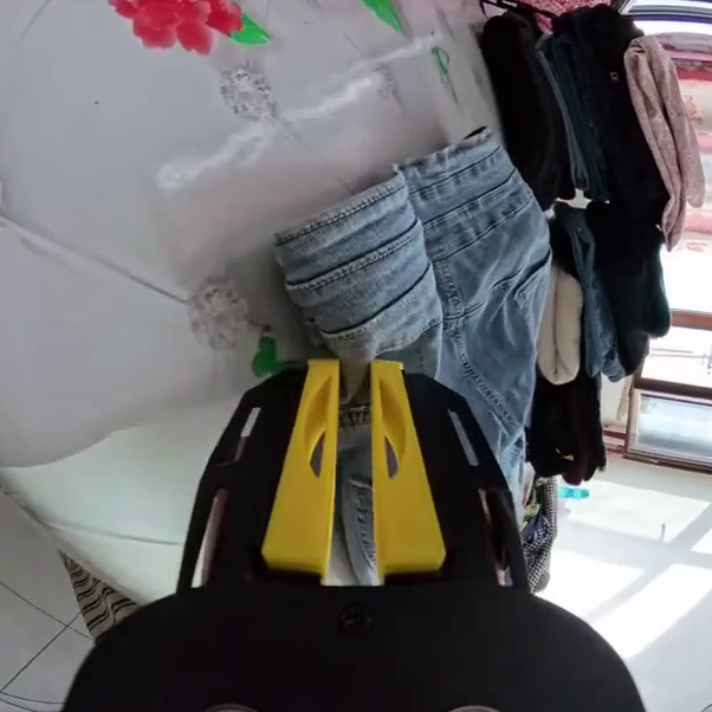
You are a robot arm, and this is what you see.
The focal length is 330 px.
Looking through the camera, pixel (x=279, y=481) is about 7.5 centimetres away.
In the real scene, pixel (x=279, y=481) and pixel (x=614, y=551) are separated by 251.5 centimetres, point to point.
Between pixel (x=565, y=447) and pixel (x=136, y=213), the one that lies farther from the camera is pixel (x=565, y=447).
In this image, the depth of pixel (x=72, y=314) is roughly 9.1 centimetres.
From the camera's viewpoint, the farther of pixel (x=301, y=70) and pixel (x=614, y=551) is pixel (x=614, y=551).
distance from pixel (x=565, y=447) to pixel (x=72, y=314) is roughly 90.6 centimetres
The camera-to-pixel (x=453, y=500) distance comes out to 7.1 centimetres.
